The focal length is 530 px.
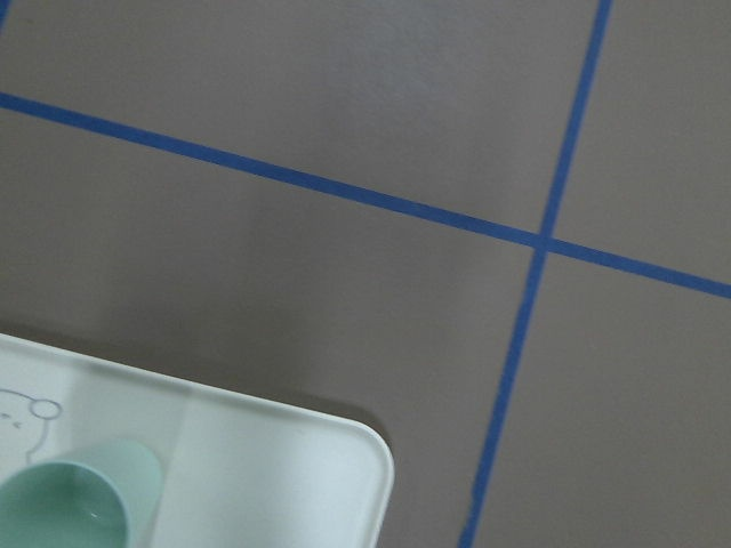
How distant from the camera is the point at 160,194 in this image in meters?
0.35

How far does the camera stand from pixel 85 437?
1.110ft

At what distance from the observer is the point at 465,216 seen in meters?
0.37

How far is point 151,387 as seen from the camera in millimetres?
343

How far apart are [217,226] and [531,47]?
25.6 centimetres

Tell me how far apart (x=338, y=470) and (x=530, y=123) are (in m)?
0.28

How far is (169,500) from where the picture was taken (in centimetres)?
34.1

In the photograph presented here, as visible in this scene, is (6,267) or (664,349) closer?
(6,267)

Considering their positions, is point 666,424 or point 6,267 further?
point 666,424

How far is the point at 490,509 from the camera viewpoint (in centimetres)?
36.0

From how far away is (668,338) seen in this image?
0.38 meters

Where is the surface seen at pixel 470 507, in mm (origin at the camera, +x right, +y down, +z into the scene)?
(71, 161, 360)

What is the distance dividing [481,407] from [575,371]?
0.07 meters

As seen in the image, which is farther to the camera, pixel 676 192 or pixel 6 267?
pixel 676 192

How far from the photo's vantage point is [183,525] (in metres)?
0.34

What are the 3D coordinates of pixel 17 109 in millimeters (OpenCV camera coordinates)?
(-231, -109, 349)

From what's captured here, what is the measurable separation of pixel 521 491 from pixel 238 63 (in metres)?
0.35

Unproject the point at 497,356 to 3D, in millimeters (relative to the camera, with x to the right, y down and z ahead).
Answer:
(91, 59, 366)

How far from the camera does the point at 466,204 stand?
0.37m

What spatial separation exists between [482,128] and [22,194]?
1.031 ft

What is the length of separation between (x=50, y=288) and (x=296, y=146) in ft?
0.61
